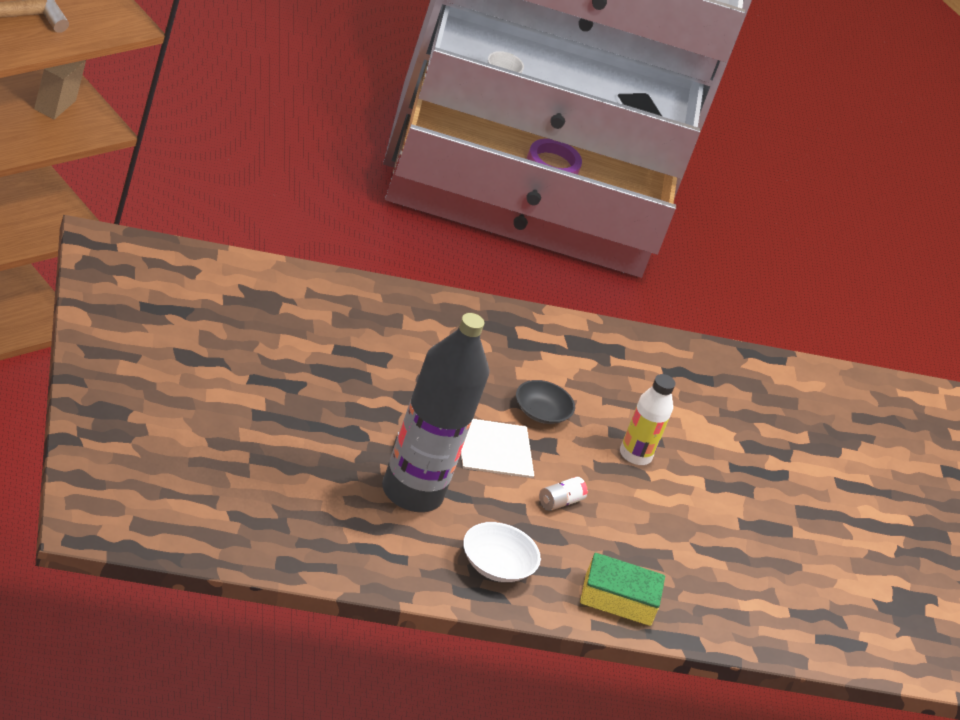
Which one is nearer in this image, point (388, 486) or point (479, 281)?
point (388, 486)

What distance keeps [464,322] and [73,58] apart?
133.3 centimetres

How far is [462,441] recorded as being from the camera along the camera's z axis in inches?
193.08

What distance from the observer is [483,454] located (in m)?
5.084

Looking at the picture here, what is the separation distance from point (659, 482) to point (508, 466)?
227 mm

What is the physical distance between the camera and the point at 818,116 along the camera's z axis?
24.798 ft

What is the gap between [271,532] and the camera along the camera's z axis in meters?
4.852

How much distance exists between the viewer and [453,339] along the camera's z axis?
189.50 inches

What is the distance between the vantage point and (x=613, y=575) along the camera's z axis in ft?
16.111

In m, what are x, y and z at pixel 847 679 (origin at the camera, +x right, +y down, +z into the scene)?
(0.499, 0.434, 4.942)

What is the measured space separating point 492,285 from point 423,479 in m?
1.930

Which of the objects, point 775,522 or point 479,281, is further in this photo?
point 479,281

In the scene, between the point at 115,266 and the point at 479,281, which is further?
the point at 479,281

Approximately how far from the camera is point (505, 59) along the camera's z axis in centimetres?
678.1

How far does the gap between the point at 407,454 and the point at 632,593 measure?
356mm

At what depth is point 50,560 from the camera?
4.718 meters

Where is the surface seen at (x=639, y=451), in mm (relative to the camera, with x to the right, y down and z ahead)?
(226, 129, 5150)
